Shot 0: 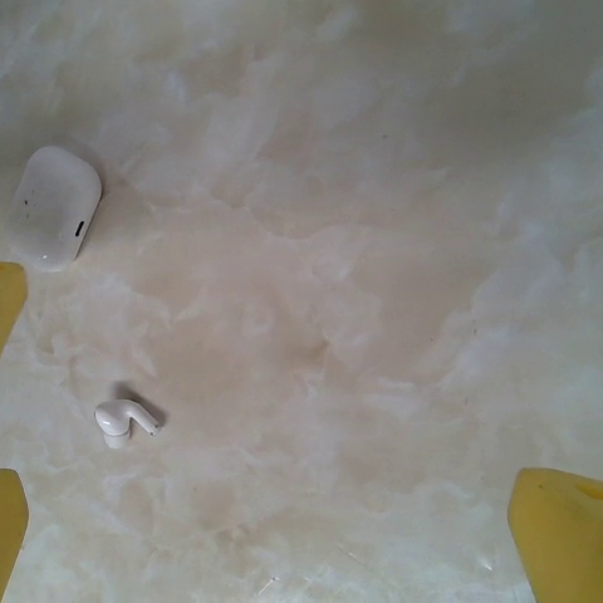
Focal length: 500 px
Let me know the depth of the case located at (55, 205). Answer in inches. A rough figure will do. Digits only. 10
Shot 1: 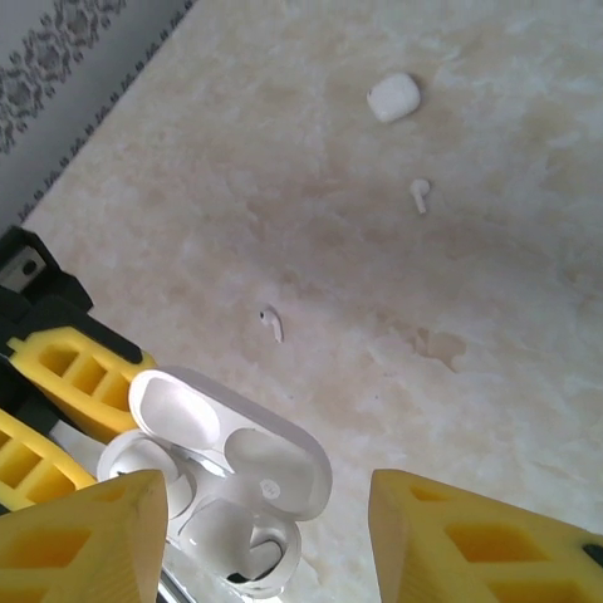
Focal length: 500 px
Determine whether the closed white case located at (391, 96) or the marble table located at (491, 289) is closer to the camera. marble table
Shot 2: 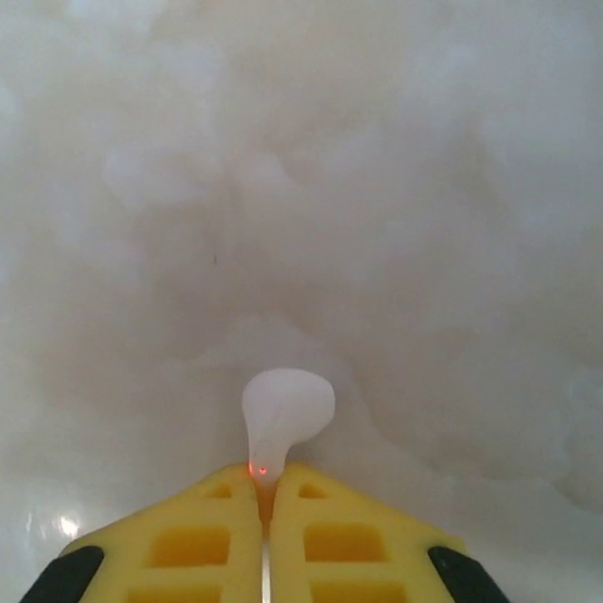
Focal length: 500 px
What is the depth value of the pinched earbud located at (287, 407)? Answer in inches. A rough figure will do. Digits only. 4
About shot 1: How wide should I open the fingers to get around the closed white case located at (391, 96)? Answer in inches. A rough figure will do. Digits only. 2
